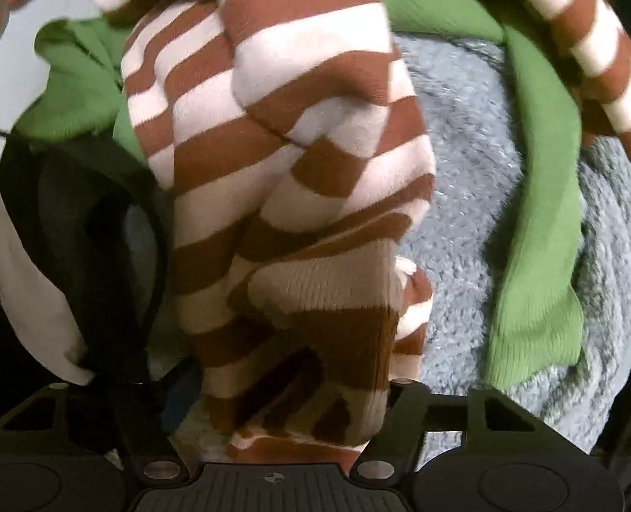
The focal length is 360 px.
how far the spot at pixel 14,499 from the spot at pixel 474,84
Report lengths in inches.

6.8 inches

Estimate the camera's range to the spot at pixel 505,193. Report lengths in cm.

11.8 centimeters

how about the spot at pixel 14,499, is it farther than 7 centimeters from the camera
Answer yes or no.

no

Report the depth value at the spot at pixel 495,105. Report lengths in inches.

4.6 inches

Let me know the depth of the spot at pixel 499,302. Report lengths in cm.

11.9 centimeters

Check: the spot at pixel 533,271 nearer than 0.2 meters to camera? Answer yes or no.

yes

